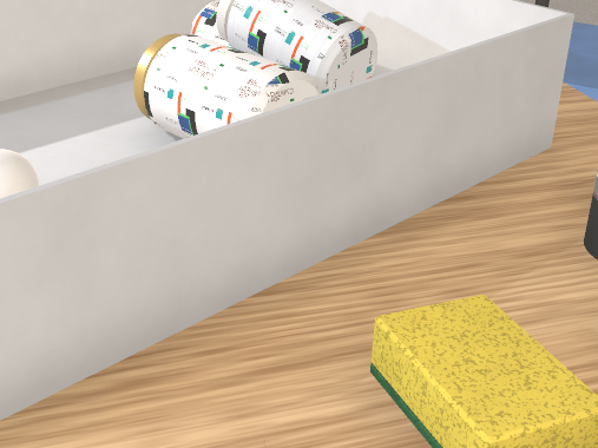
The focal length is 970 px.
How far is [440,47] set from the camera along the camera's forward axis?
90.6cm

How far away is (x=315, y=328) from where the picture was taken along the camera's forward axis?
588 millimetres

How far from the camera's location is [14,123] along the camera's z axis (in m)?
0.847

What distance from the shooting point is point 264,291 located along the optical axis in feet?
2.041

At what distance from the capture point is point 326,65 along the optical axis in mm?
775

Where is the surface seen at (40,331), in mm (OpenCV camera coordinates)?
(-132, 55, 498)

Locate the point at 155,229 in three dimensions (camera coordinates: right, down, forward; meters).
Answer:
(-0.079, 0.003, 0.533)

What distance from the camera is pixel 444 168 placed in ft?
2.421

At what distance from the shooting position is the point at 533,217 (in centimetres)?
73.5

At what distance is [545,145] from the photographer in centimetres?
85.3

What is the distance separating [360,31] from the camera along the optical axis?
30.90 inches

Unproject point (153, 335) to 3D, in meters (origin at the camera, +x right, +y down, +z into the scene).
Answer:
(-0.084, 0.064, 0.562)
